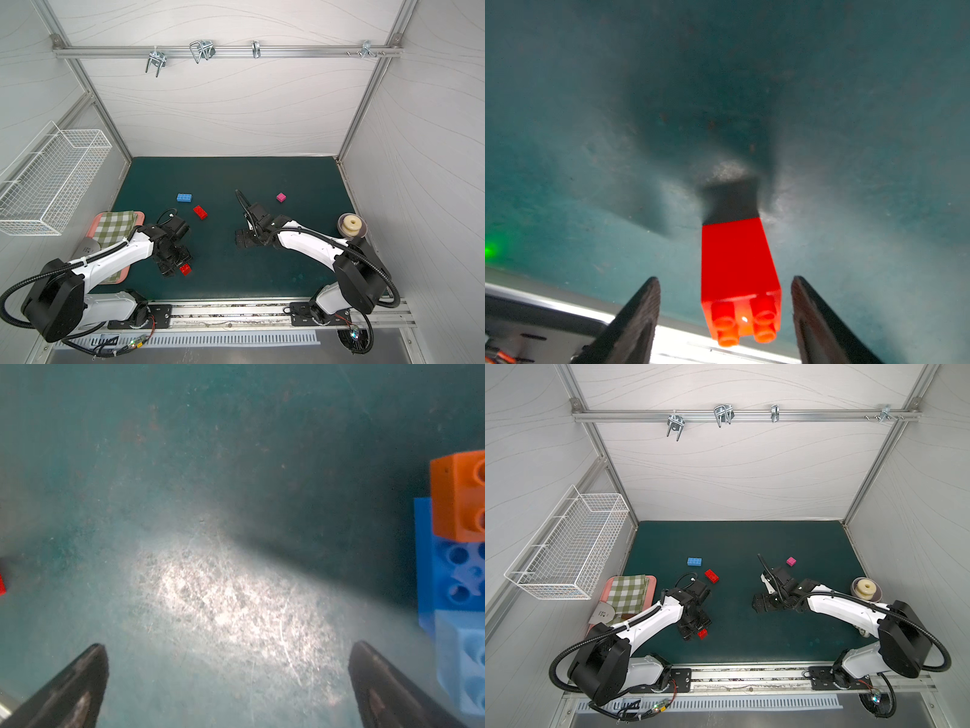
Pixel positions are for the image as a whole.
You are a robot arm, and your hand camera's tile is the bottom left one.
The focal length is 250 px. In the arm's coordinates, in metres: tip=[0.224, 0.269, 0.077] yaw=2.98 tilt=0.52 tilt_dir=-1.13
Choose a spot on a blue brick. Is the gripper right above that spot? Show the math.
Blue brick: pixel (472, 577)
Going straight down, the gripper lands at: (253, 599)
Gap right in the image ≈ 0.101 m
Gap up in the image ≈ 0.028 m
Image right, in the arm's axes = (cos(yaw), sin(yaw)) = (cos(2.98), sin(2.98)) = (-0.987, 0.161)
Image up, in the arm's axes = (-sin(yaw), cos(yaw)) = (-0.161, -0.987)
Move = gap right * image right + gap up * image up = 0.101 * (-0.987, 0.161) + 0.028 * (-0.161, -0.987) = (-0.104, -0.011) m
Goal = tip + move = (0.224, 0.269) + (-0.104, -0.011) = (0.120, 0.258) m
Distance to move = sqrt((-0.104)^2 + (-0.011)^2) = 0.105 m
Lined up (within 0.02 m)? 0.105 >= 0.02, so no
